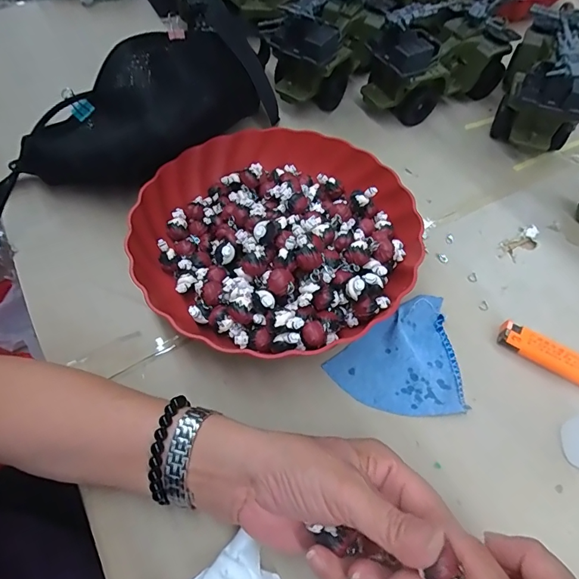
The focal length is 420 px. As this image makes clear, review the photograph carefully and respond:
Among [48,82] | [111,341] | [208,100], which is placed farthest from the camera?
[48,82]

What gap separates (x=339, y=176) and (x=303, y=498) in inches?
12.04

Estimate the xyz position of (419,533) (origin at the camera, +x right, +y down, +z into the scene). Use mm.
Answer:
(63, 118, 206)

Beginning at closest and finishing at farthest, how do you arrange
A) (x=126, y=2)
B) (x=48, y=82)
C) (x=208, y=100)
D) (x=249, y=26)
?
(x=208, y=100), (x=249, y=26), (x=126, y=2), (x=48, y=82)

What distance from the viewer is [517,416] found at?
332mm

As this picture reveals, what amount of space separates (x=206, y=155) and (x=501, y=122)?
1.129 feet

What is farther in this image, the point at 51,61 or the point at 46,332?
the point at 51,61

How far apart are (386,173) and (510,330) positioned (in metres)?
0.176

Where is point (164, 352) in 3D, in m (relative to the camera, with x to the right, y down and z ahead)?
(-0.103, 0.051, 0.345)

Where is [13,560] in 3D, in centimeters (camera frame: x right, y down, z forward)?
(-20.0, 19.6, 30.6)

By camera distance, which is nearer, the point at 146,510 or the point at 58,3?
the point at 146,510

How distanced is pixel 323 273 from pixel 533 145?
307 millimetres

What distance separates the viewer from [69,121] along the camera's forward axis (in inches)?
16.03

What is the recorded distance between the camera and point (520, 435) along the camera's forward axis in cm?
32.4

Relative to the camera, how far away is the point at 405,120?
1.674 ft

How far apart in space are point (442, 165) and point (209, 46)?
0.286m

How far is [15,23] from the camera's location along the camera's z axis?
586mm

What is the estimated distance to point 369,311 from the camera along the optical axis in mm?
328

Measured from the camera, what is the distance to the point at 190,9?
0.516 m

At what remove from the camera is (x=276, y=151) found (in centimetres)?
43.3

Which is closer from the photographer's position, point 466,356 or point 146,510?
point 146,510

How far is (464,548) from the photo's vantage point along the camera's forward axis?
206mm

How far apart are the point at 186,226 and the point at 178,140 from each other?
0.082 metres
